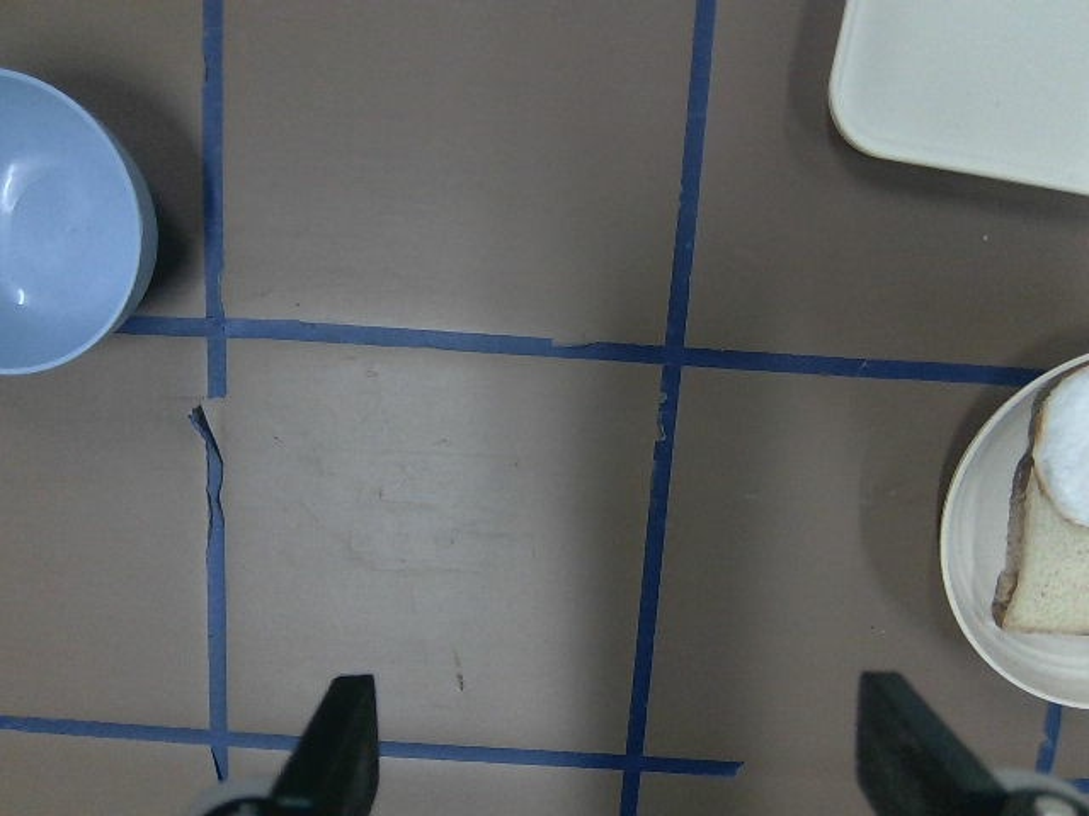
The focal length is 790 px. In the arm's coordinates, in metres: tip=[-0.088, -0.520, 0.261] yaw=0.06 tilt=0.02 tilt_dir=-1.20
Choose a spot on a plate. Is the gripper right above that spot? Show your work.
Plate: pixel (1045, 663)
Where the gripper would land: (572, 452)
Offset right in the image ≈ 0.258 m
Offset up in the image ≈ -0.124 m
Image right, in the arm's axes = (cos(yaw), sin(yaw)) = (cos(0.06), sin(0.06)) = (0.998, 0.060)
Image up, in the arm's axes = (-sin(yaw), cos(yaw)) = (-0.060, 0.998)
Move = offset right * image right + offset up * image up = 0.258 * (0.998, 0.060) + (-0.124) * (-0.060, 0.998) = (0.265, -0.108) m
Target = tip + move = (-0.088, -0.520) + (0.265, -0.108) = (0.177, -0.628) m
Distance to move = sqrt(0.265^2 + (-0.108)^2) = 0.286 m
Lined up (within 0.02 m)? 0.286 >= 0.02, so no
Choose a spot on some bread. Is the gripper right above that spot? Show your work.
Bread: pixel (1042, 594)
Where the gripper would land: (572, 452)
Offset right in the image ≈ 0.249 m
Offset up in the image ≈ -0.081 m
Image right, in the arm's axes = (cos(yaw), sin(yaw)) = (cos(0.06), sin(0.06)) = (0.998, 0.060)
Image up, in the arm's axes = (-sin(yaw), cos(yaw)) = (-0.060, 0.998)
Move = offset right * image right + offset up * image up = 0.249 * (0.998, 0.060) + (-0.081) * (-0.060, 0.998) = (0.253, -0.066) m
Target = tip + move = (-0.088, -0.520) + (0.253, -0.066) = (0.165, -0.586) m
Distance to move = sqrt(0.253^2 + (-0.066)^2) = 0.261 m
Lined up (within 0.02 m)? 0.261 >= 0.02, so no
